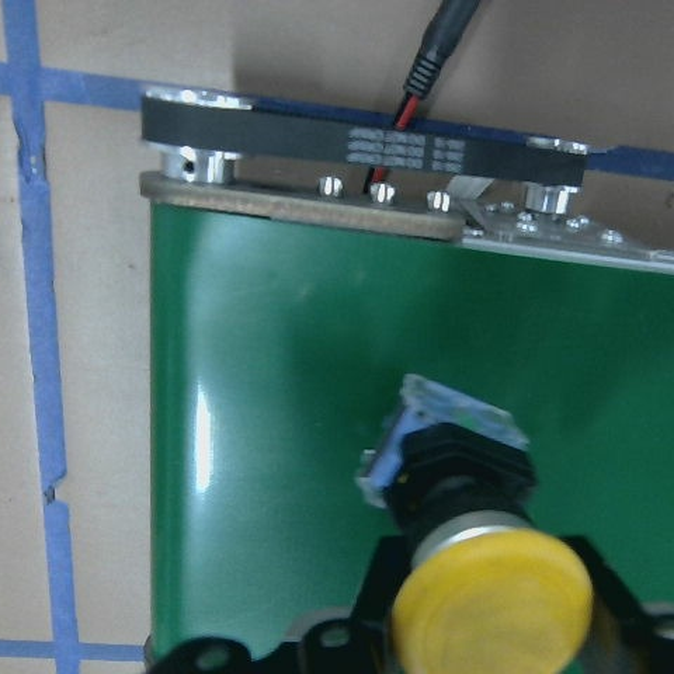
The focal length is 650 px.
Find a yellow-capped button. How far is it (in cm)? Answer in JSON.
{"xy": [500, 603], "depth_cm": 12.7}
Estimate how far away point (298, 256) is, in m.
0.167
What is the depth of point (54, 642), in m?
0.288
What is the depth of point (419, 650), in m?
0.127
